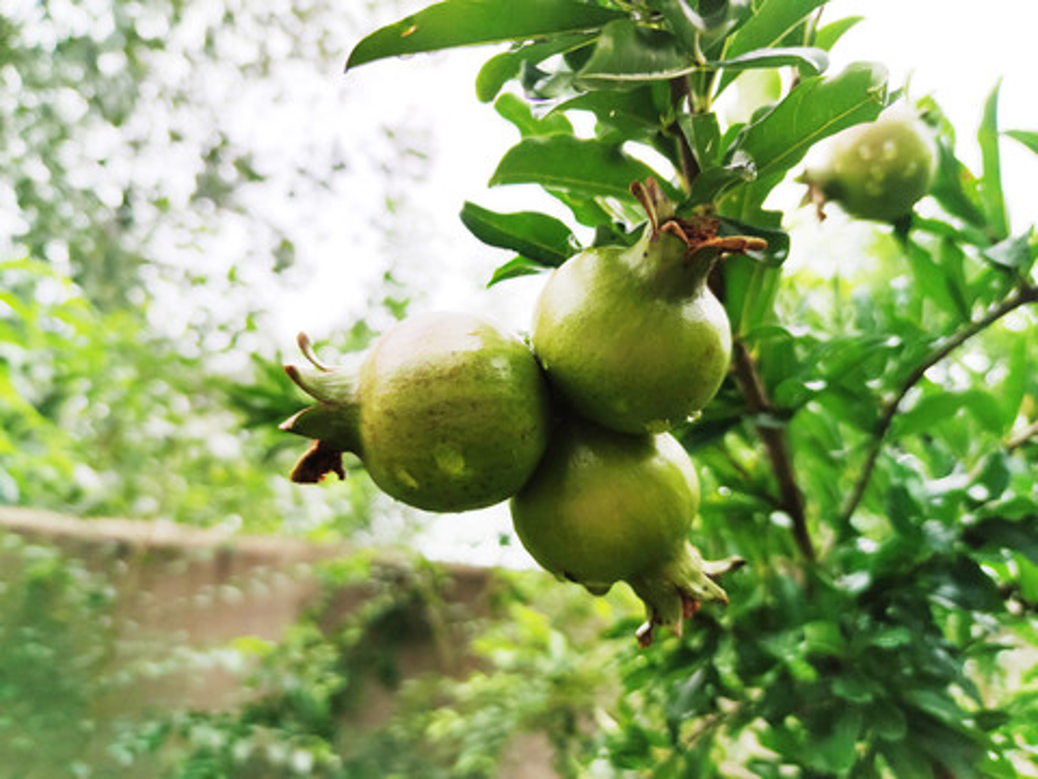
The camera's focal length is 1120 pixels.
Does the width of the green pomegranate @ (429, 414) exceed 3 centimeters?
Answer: Yes.
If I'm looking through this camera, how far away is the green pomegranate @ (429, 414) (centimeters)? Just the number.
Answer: 25.8
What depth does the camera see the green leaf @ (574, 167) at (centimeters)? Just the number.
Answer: 29.0
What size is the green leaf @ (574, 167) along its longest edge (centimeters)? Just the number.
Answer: 4.6
